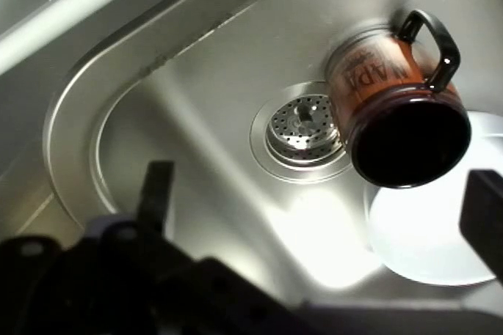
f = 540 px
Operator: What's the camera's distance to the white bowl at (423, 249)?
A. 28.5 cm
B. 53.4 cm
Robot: B
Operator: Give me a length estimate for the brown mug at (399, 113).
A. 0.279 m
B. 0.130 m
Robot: B
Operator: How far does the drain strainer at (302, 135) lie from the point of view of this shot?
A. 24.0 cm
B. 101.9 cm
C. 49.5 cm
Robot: C
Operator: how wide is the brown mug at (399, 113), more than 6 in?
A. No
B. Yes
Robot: A
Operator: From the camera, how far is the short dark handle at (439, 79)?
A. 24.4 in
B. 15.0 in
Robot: B
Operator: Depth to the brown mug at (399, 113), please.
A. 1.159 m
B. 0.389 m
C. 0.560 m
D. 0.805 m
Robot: B
